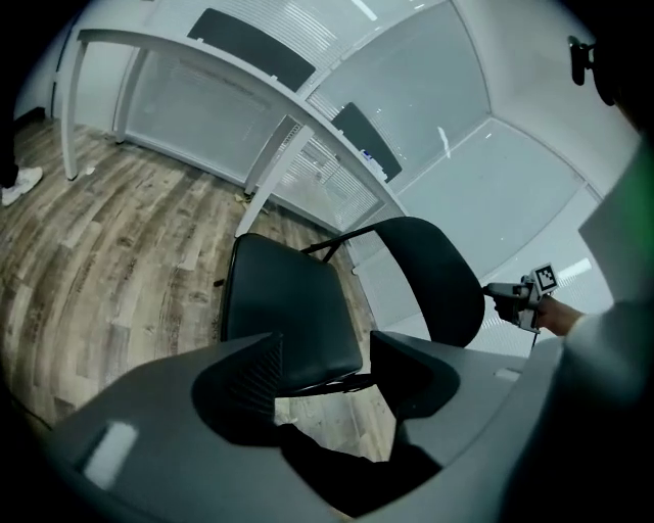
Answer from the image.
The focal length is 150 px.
Question: Is the spot at pixel (x=392, y=260) nearer the camera than the spot at pixel (x=298, y=246), or is it the reverse?
a. the spot at pixel (x=392, y=260) b. the spot at pixel (x=298, y=246)
Answer: b. the spot at pixel (x=298, y=246)

Question: distance camera the spot at pixel (x=417, y=136)
a. 28.6 inches b. 40.0 inches
Answer: b. 40.0 inches

Question: Please tell me whether the spot at pixel (x=322, y=199) or the spot at pixel (x=317, y=260) is farther from the camera.
a. the spot at pixel (x=317, y=260) b. the spot at pixel (x=322, y=199)
Answer: b. the spot at pixel (x=322, y=199)

Question: Distance between the spot at pixel (x=417, y=136) and the spot at pixel (x=322, y=199) please
a. 42.1 inches b. 25.6 inches c. 15.6 inches
Answer: a. 42.1 inches

Question: Please give distance of the spot at pixel (x=317, y=260) from the spot at pixel (x=392, y=260).
a. 80.6 inches b. 42.2 inches c. 22.1 inches
Answer: b. 42.2 inches

Question: Would you say the spot at pixel (x=276, y=154) is behind the spot at pixel (x=313, y=186), depth-wise, from the camera's view?
a. No b. Yes
Answer: a. No

Question: Based on this photo, what's the distance between the spot at pixel (x=298, y=246) and the spot at pixel (x=313, y=186)?
a. 23.4 inches b. 41.6 inches c. 13.1 inches d. 7.4 inches
Answer: a. 23.4 inches

